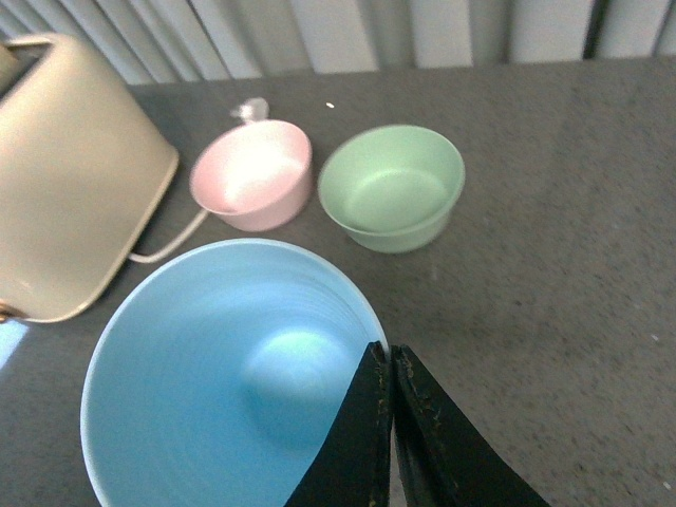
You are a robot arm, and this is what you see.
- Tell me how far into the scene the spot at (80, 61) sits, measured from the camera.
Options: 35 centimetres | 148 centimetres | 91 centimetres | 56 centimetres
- 35 centimetres
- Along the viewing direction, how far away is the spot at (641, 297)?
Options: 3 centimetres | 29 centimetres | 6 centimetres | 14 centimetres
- 29 centimetres
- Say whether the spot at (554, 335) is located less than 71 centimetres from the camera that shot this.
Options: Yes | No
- Yes
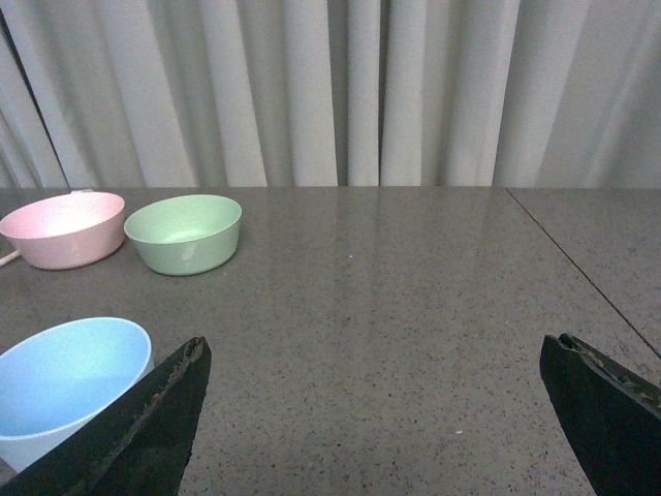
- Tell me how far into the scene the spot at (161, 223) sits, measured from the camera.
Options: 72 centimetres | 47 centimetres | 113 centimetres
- 47 centimetres
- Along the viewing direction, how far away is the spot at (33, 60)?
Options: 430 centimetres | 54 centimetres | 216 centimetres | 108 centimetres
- 54 centimetres
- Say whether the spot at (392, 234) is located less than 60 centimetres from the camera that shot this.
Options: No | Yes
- Yes
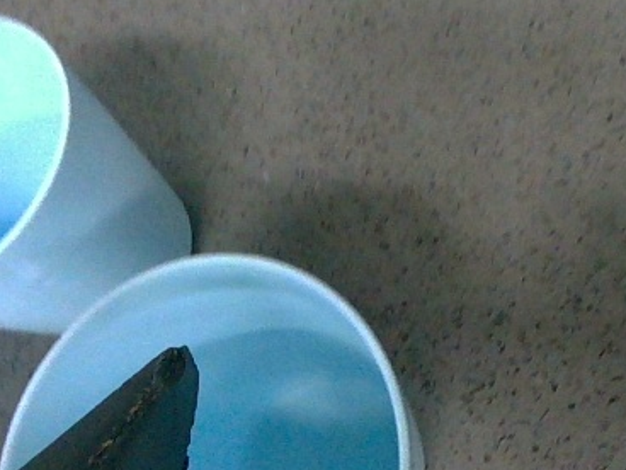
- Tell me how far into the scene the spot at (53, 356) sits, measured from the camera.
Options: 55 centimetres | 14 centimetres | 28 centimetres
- 14 centimetres
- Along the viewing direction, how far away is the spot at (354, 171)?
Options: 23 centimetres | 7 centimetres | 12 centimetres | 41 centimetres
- 23 centimetres
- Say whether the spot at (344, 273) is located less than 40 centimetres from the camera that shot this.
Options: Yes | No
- Yes
